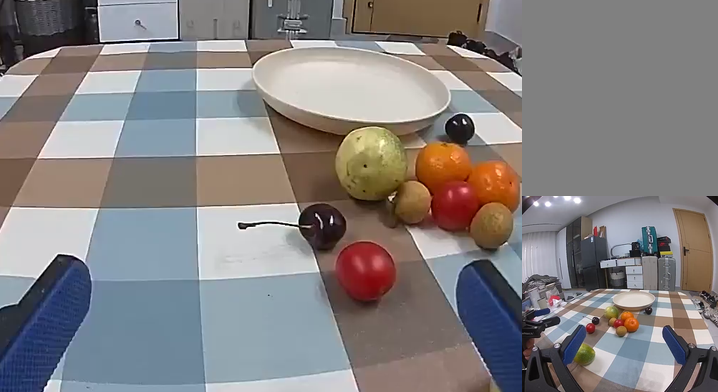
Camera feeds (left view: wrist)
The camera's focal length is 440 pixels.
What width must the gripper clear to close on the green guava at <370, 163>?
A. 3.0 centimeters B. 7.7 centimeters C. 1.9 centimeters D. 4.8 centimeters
D.
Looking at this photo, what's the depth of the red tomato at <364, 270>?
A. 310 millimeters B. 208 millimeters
B.
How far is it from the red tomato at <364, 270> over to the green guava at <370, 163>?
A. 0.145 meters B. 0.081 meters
B.
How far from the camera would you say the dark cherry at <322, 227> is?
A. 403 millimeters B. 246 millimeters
B.
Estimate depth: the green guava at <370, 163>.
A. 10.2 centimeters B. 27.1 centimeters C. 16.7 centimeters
B.
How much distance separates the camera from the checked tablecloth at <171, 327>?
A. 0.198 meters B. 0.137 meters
A.
